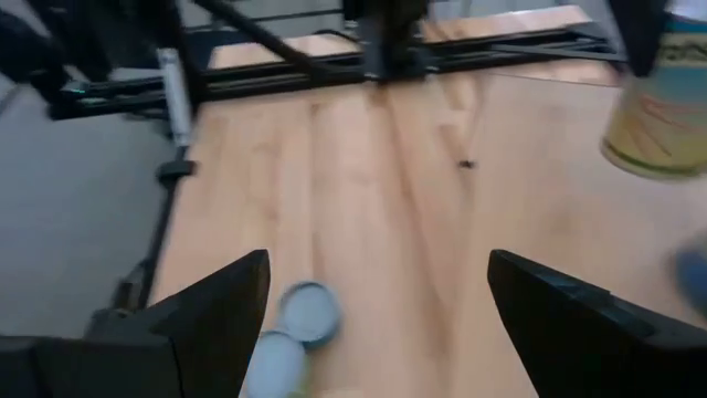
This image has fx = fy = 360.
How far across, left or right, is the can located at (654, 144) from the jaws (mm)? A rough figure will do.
Right: 174 millimeters.

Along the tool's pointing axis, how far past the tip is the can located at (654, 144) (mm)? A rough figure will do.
119 millimeters.

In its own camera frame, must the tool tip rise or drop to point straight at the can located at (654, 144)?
Up.

